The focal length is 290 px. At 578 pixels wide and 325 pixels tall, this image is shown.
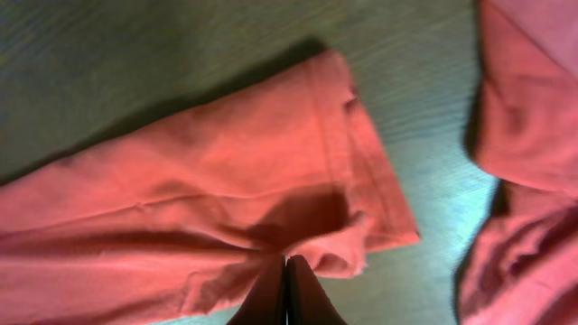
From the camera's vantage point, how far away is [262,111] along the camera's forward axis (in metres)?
0.174

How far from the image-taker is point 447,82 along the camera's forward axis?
0.571 feet

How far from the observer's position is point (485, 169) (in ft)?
0.577

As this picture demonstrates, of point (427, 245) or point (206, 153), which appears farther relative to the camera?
point (427, 245)

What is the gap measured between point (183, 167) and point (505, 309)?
0.239 meters

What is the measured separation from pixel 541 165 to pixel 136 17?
263 mm

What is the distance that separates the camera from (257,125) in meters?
0.177

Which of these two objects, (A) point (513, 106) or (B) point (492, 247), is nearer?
(A) point (513, 106)

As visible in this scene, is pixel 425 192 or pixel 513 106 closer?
pixel 513 106

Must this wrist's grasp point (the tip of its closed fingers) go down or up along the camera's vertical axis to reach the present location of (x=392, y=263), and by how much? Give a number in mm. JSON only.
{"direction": "down", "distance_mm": 40}

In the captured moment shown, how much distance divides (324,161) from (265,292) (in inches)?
4.92

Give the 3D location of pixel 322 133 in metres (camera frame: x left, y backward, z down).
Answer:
(-0.022, -0.174, -0.017)

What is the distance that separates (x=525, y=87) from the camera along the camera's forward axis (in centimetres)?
15.8

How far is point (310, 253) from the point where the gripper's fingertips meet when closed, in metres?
0.105

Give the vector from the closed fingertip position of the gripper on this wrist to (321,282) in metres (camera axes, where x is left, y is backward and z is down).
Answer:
(-0.027, -0.134, 0.059)

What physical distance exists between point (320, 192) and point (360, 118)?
0.056 meters

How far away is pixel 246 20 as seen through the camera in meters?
0.180

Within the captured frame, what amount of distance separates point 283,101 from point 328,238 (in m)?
0.088

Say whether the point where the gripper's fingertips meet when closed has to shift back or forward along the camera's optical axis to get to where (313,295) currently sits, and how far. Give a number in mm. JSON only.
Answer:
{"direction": "back", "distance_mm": 30}

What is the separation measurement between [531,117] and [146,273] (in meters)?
0.286

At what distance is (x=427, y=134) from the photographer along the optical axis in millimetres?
184

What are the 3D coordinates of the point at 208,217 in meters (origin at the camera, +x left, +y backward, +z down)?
(0.055, -0.207, 0.039)

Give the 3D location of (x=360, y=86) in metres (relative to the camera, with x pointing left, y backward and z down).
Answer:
(-0.046, -0.182, -0.047)

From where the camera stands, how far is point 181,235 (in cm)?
21.9

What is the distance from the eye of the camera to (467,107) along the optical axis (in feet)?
0.579
